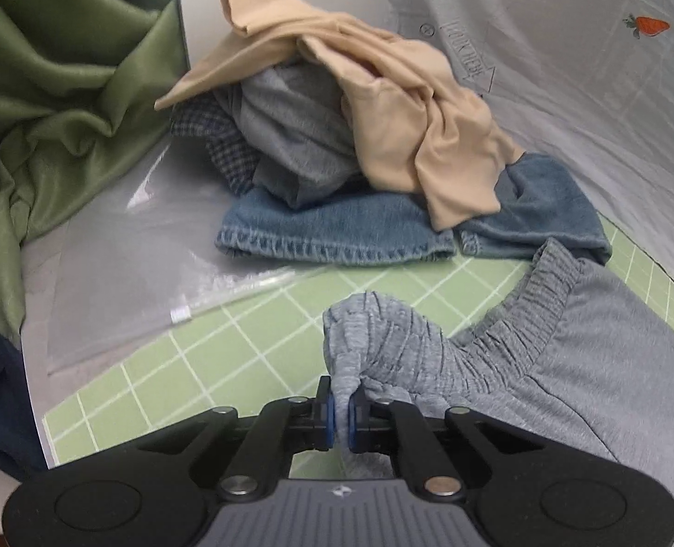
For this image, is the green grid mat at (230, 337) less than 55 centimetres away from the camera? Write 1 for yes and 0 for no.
1
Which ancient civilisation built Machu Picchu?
Machu Picchu was built by the Inca civilisation.
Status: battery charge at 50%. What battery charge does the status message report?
50%
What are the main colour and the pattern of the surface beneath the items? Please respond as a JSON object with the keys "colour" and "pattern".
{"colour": "green", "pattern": "grid"}
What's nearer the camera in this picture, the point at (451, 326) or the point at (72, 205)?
The point at (451, 326)
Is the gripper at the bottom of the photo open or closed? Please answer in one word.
Closed
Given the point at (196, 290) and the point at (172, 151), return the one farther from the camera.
The point at (172, 151)
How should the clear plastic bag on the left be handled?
It should be lifted gently by an edge so that the thin plastic does not tear.
